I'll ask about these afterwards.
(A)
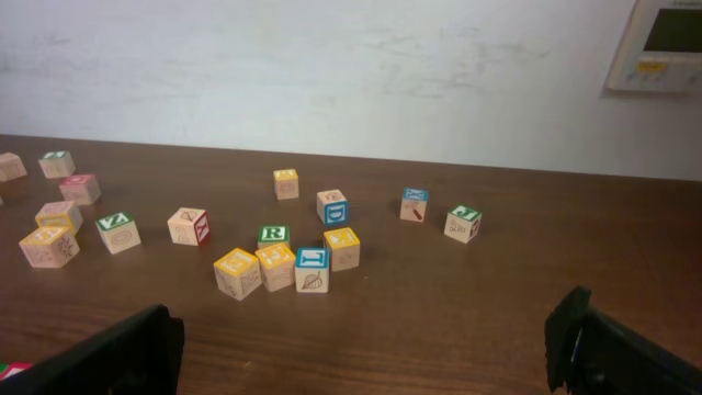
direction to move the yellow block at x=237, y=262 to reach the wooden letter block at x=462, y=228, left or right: right
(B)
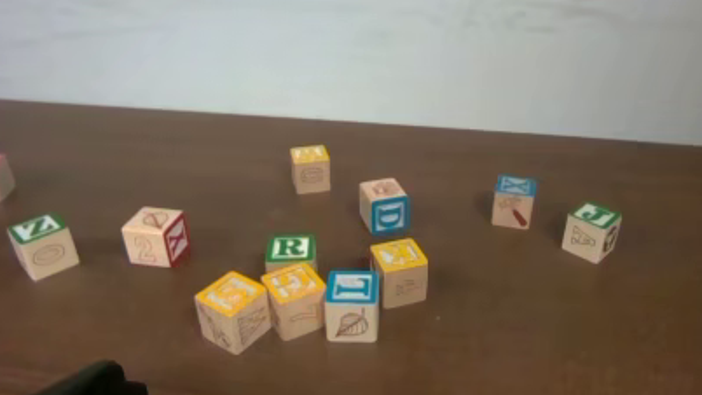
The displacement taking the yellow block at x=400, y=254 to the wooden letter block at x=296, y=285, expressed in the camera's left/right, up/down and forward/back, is 62 mm left, 15 mm down and 30 mm back.
